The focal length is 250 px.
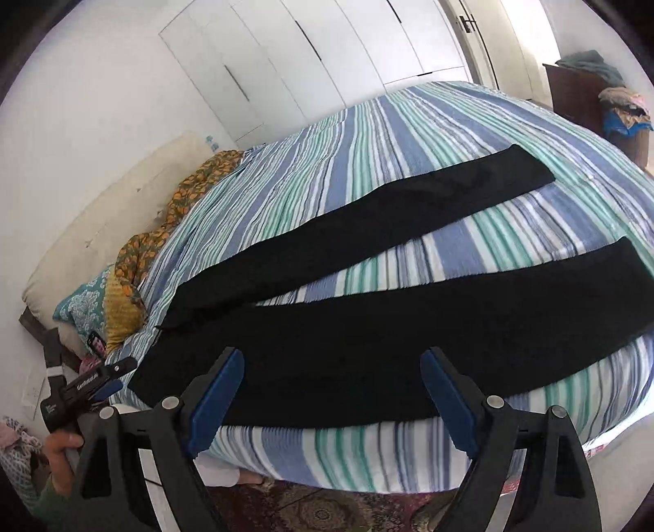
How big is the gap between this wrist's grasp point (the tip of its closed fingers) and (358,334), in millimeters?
150

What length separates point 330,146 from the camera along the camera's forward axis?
89.6 cm

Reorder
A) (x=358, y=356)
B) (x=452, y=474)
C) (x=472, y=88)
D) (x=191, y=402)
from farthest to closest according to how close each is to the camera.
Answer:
(x=472, y=88)
(x=358, y=356)
(x=452, y=474)
(x=191, y=402)

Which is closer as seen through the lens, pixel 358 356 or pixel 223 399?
pixel 223 399

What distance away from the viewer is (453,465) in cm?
15.1

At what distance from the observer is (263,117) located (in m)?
1.97

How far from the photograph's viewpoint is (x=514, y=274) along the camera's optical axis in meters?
0.22

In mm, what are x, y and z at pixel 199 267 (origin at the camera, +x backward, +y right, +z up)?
(-674, -391, 40)

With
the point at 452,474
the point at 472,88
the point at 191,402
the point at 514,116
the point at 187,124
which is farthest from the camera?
the point at 187,124

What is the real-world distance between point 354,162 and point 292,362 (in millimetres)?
554

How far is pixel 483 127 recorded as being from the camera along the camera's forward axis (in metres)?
0.47

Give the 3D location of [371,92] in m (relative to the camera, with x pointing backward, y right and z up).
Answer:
(-1.729, 0.361, 1.650)

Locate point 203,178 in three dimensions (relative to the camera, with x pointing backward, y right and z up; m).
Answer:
(-1.235, -0.735, 0.592)

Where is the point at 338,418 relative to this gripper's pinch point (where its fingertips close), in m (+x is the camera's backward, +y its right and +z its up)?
(-0.077, 0.006, -0.090)

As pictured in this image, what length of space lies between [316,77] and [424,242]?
7.210 ft

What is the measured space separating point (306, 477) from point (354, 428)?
0.09m

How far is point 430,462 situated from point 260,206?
784 mm

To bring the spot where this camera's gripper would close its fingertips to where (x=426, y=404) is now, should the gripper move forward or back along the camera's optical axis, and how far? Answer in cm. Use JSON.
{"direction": "forward", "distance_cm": 4.7}

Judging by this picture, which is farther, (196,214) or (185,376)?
(196,214)

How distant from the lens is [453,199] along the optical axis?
0.35 m

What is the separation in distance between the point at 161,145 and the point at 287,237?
1587 mm

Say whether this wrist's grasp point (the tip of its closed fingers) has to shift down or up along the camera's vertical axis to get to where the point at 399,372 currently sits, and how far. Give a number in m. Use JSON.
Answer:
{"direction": "down", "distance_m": 0.047}

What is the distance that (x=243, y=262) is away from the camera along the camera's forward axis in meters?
0.54

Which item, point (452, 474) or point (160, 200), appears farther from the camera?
point (160, 200)

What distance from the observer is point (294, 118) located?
1.98 metres

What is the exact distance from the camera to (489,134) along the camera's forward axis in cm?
44.0

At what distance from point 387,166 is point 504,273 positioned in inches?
15.98
